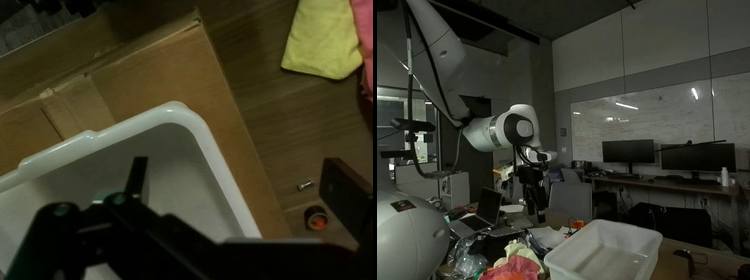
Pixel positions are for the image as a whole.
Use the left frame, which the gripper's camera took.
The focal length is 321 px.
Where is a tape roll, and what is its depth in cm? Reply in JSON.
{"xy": [317, 217], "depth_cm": 71.4}
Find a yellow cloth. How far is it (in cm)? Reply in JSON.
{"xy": [325, 26], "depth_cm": 56.2}
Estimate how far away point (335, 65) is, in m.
0.583
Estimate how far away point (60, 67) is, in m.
0.631
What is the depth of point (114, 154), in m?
0.374
